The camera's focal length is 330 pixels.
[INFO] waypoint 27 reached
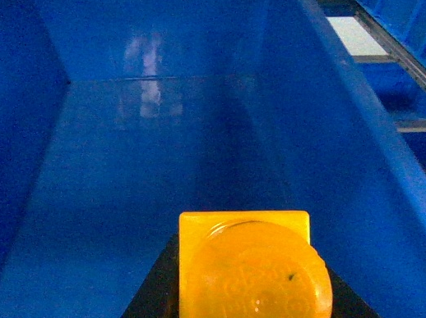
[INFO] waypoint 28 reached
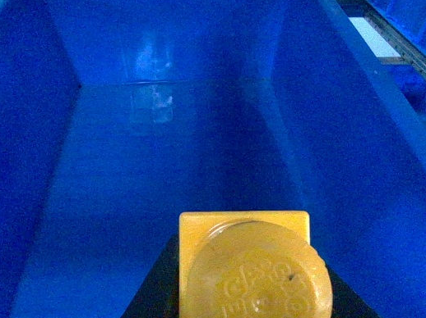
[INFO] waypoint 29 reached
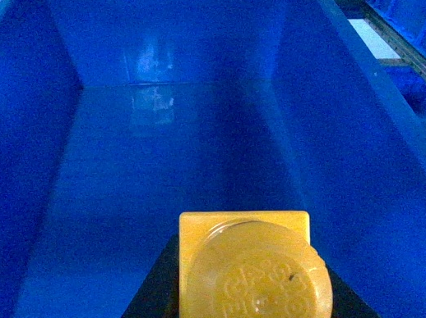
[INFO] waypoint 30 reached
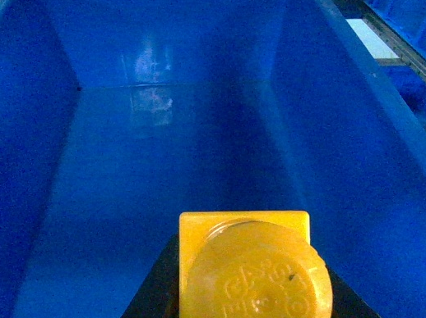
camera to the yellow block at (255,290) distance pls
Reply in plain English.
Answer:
Around 0.062 m.
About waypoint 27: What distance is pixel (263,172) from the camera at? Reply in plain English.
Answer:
Pixel (263,172) sits about 0.401 m away.
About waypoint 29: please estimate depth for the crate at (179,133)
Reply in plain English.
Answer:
The depth is 0.451 m.
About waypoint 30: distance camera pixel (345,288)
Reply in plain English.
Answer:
It's roughly 0.073 m from the lens.
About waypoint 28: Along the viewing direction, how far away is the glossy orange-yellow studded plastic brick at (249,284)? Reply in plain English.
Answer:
About 0.062 m from the camera.
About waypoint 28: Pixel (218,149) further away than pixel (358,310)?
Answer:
Yes
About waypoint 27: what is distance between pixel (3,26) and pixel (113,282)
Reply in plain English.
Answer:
Somewhere around 0.303 m.
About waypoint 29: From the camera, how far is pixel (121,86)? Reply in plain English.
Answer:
The depth is 0.517 m.
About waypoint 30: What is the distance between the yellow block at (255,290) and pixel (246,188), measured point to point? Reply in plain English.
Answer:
Around 0.329 m.
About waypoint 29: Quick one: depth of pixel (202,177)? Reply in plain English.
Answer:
0.402 m or so.
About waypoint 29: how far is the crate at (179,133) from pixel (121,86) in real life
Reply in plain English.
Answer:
Close to 0.140 m.
